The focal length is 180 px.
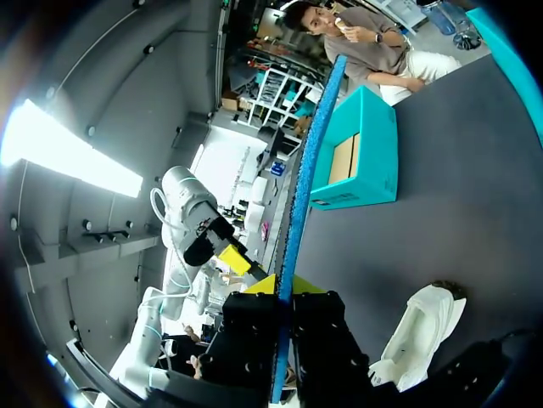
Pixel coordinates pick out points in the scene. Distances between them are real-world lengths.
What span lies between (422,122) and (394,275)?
0.377 m

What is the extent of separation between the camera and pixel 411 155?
342 mm

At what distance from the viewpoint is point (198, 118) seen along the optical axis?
4268 millimetres

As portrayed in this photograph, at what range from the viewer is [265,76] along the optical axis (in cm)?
265.2

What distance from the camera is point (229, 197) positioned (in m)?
3.981

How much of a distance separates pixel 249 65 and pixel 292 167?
2594 mm

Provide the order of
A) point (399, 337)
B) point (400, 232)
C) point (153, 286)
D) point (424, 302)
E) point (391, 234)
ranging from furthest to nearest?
point (153, 286), point (391, 234), point (400, 232), point (399, 337), point (424, 302)

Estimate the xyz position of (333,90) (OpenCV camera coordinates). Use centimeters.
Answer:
(2.6, -6.2, 7.6)

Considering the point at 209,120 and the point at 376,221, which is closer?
the point at 376,221

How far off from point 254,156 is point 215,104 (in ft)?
6.751

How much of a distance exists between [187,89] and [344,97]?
359.2 centimetres

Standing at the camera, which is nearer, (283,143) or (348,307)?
(348,307)

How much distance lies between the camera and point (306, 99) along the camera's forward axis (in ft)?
11.090

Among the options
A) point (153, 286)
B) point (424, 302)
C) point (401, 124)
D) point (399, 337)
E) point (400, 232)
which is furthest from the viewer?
point (153, 286)

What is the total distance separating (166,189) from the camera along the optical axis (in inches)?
15.04

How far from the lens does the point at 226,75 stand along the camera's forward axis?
3358 millimetres

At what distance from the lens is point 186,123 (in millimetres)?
4170

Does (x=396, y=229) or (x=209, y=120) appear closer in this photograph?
(x=396, y=229)

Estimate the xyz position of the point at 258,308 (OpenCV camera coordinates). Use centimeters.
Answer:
(-1.1, 4.2, 6.6)

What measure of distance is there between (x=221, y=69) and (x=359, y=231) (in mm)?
4545

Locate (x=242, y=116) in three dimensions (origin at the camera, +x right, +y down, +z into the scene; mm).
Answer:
(-1245, -2691, 4603)

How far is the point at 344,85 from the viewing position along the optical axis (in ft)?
8.455

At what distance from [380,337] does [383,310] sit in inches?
2.55
